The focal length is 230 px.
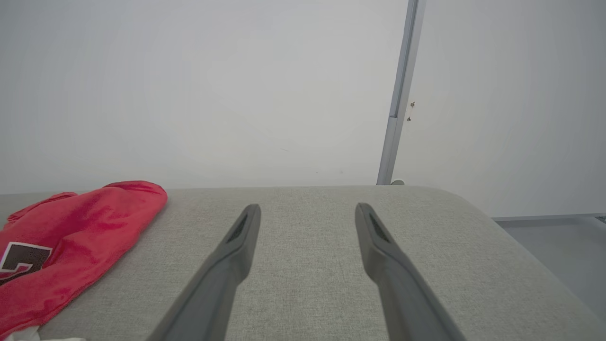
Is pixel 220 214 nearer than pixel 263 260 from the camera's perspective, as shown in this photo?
No

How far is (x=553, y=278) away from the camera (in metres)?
0.272

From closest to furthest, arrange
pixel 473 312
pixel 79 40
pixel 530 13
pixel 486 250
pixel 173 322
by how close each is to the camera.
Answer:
1. pixel 173 322
2. pixel 473 312
3. pixel 486 250
4. pixel 79 40
5. pixel 530 13

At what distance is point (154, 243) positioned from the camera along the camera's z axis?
0.293 m

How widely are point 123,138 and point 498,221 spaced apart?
116.3 cm

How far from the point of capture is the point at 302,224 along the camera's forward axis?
33.6 cm

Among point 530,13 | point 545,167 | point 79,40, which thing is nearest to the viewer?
point 79,40

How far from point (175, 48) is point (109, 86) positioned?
0.553ft

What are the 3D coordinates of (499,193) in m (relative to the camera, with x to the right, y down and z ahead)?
(0.653, 0.080, 0.758)

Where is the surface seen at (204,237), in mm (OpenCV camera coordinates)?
(-127, 88, 306)

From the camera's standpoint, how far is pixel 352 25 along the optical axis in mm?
474

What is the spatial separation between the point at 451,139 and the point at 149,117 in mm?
778

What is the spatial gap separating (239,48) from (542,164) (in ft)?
3.137

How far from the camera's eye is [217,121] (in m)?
0.537

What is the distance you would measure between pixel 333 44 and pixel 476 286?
474mm

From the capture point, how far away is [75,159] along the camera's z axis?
1.781 feet

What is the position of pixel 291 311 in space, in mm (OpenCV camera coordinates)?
(-10, 134, 220)

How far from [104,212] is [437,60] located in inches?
28.19

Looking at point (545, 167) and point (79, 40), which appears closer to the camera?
point (79, 40)

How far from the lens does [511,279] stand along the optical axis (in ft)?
0.874

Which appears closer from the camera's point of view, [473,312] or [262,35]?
[473,312]

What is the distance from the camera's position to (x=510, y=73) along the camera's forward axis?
1.927 ft

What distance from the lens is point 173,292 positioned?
0.766ft
